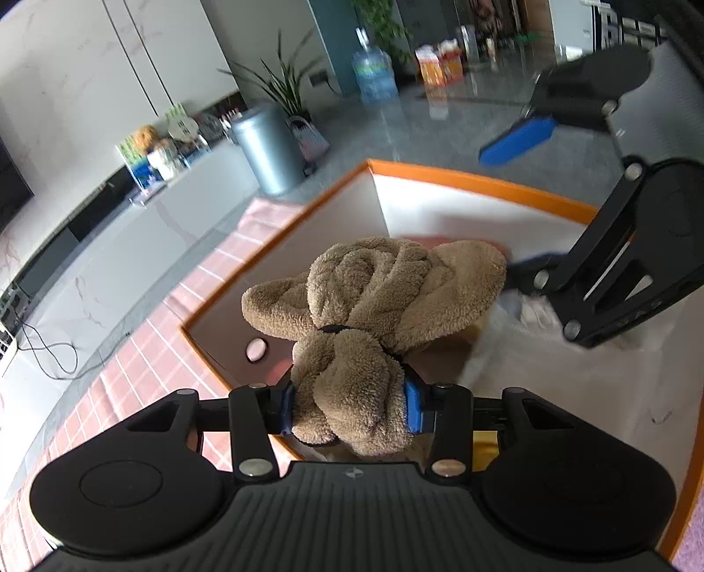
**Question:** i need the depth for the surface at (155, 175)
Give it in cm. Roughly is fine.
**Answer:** 128 cm

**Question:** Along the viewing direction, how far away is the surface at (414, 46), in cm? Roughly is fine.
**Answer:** 192 cm

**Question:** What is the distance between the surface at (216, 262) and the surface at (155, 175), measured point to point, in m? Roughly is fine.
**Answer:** 1.23 m

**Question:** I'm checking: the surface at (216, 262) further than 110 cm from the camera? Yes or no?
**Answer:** no

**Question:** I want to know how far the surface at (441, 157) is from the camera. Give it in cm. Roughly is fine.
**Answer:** 130 cm

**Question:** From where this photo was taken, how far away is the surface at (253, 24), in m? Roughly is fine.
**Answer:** 1.33 m

